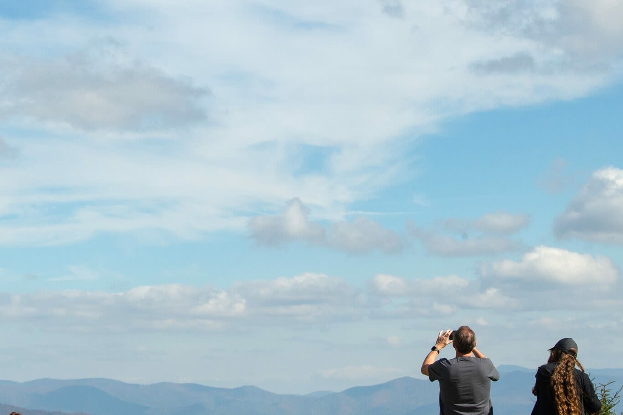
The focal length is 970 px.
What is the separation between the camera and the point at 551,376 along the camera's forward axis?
10463 millimetres

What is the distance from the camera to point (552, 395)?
1048 centimetres

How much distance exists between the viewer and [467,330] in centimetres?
1105

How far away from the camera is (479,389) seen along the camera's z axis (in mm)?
11011
